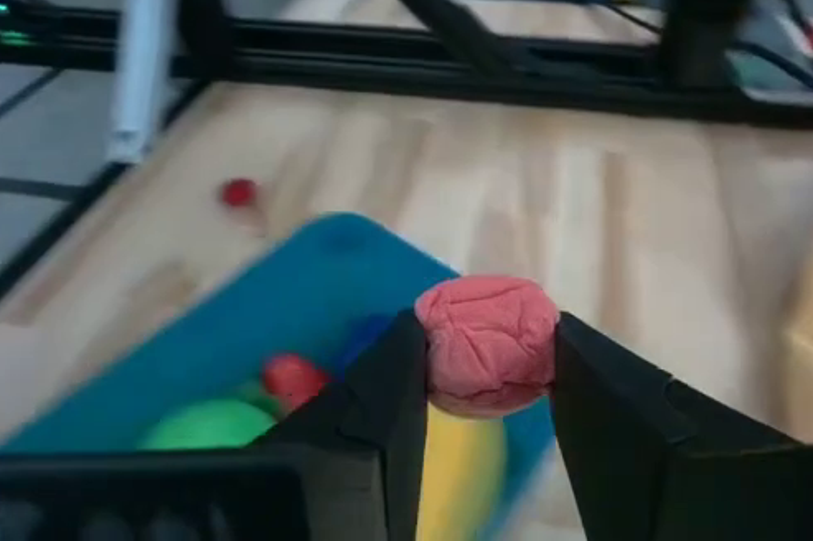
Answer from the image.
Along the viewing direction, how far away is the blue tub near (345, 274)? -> 23.5 centimeters.
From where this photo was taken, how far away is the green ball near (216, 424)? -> 17.6 centimeters.
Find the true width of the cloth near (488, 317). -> 2.2 centimeters.
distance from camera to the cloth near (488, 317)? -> 9.3 centimeters.
